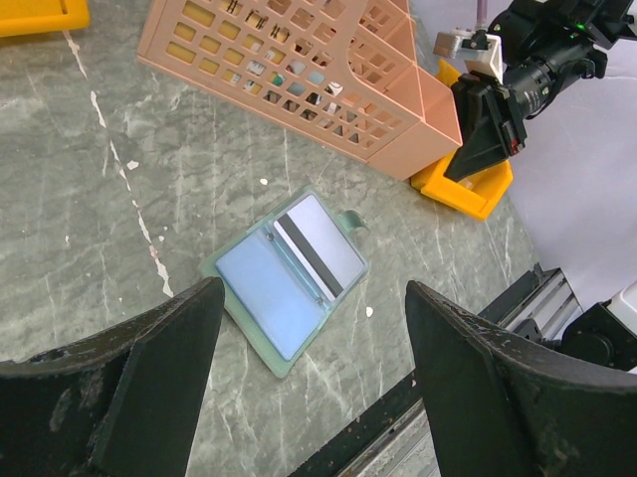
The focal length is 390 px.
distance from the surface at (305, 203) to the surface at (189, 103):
13.2cm
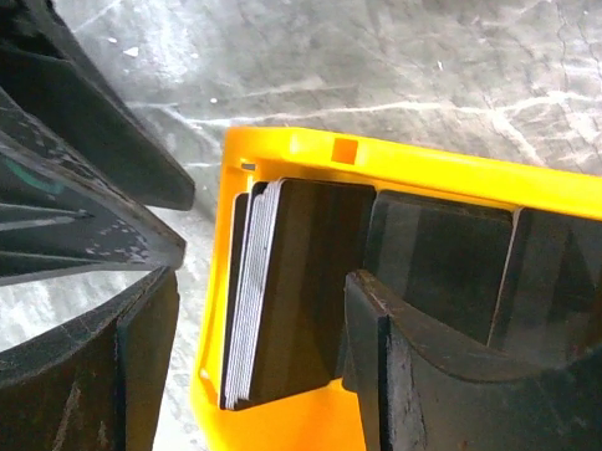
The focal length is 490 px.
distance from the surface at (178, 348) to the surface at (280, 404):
7.3cm
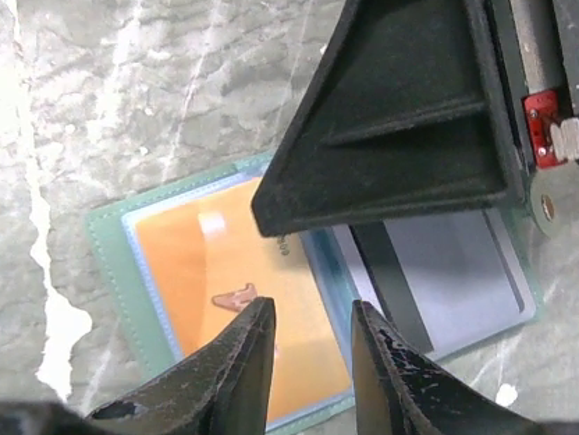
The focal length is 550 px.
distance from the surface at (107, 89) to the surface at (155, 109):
1.8cm
